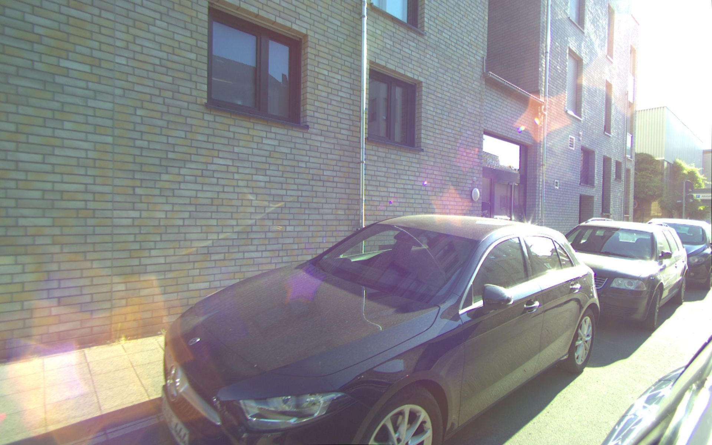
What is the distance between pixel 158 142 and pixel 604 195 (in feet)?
51.7

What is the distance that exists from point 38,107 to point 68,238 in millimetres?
1175

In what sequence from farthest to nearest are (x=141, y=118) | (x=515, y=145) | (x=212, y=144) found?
(x=515, y=145) → (x=212, y=144) → (x=141, y=118)

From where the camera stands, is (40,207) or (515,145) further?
(515,145)

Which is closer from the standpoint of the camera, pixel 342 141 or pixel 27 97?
pixel 27 97

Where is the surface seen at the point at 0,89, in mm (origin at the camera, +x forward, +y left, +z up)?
(3150, 2999, 1055)

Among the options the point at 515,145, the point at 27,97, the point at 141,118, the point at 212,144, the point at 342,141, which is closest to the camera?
the point at 27,97

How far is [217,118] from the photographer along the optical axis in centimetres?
441

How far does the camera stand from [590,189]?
13.2 meters

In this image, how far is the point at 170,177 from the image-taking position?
4092mm

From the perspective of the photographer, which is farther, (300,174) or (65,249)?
(300,174)

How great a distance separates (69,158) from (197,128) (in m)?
1.26

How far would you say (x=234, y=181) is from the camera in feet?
15.0

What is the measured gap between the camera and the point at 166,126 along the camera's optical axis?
13.3 ft

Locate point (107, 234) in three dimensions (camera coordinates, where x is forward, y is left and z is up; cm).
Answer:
(372, 247, -16)

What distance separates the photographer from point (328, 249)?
3.43m

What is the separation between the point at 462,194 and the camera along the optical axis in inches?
310

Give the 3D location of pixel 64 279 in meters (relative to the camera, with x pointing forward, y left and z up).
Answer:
(3.50, 2.73, -0.56)

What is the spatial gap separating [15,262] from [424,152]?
19.6ft

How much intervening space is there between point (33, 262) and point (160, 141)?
1.59 m

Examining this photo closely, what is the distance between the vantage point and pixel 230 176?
454 cm

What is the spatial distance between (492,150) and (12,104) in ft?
42.4

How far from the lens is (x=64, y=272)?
3497 millimetres
